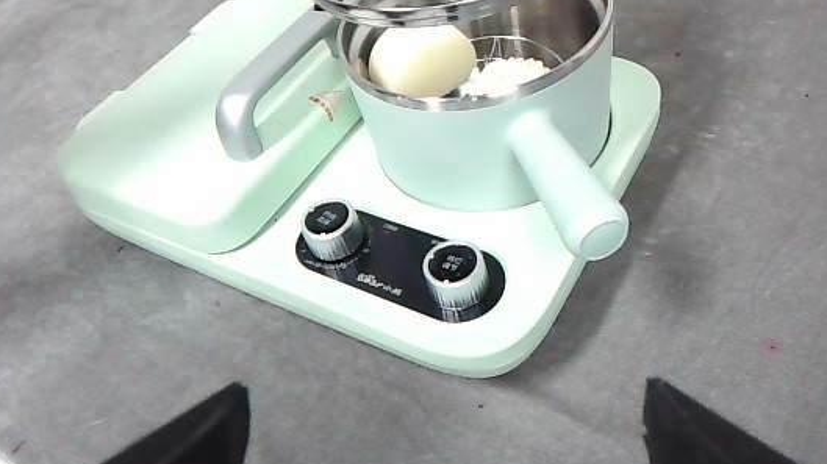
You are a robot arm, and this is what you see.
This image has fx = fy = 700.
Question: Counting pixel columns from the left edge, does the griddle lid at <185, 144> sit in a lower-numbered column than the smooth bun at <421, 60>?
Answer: yes

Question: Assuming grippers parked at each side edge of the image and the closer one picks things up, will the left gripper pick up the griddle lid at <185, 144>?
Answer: yes

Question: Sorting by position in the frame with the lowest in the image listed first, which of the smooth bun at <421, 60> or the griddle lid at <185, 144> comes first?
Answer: the griddle lid

